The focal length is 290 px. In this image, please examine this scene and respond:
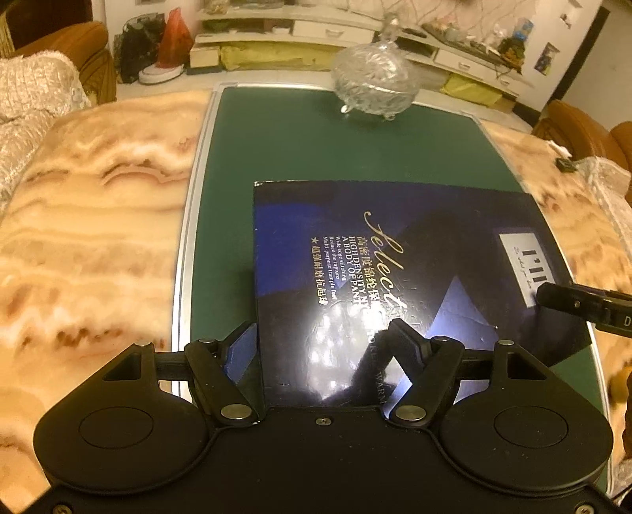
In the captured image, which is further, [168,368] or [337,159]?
[337,159]

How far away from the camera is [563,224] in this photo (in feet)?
1.544

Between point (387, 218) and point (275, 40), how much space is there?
1.634 meters

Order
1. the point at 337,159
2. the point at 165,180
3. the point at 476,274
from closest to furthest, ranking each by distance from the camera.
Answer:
the point at 476,274
the point at 165,180
the point at 337,159

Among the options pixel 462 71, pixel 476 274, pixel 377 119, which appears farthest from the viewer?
pixel 462 71

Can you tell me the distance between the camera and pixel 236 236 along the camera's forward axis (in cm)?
29.9

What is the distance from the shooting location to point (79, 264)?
25.5cm

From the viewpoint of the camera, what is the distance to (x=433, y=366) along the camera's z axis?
81 millimetres

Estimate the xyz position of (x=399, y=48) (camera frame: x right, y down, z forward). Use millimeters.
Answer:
(481, -1287, 1476)

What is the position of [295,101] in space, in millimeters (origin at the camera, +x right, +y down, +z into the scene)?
(-47, -262, 457)

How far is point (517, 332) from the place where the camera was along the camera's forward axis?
0.537ft

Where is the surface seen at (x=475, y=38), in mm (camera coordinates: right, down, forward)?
(1144, -1621, 1553)

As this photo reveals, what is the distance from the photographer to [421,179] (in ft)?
1.326

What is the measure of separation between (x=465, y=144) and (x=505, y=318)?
1.447ft

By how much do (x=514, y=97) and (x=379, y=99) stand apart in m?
2.305

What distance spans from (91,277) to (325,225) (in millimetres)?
269

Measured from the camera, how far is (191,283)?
0.861 feet

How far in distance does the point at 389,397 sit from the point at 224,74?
1.771 metres

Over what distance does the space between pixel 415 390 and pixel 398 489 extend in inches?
1.27

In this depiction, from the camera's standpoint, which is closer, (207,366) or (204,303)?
(207,366)

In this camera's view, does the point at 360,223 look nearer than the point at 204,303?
Yes

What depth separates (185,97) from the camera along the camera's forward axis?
0.446 meters

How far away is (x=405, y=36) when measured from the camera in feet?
4.517
